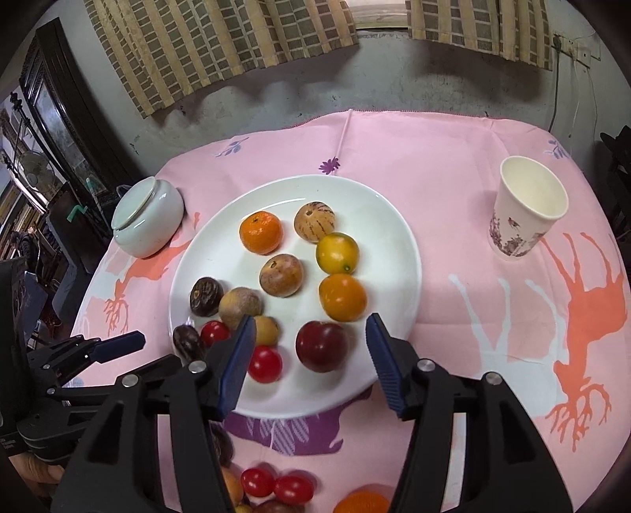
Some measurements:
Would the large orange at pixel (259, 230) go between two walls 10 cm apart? yes
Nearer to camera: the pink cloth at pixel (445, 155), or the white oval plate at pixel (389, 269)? The white oval plate.
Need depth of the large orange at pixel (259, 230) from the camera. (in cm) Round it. Its depth is about 24 cm.
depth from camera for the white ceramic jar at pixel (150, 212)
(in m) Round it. Its depth is about 0.29 m.
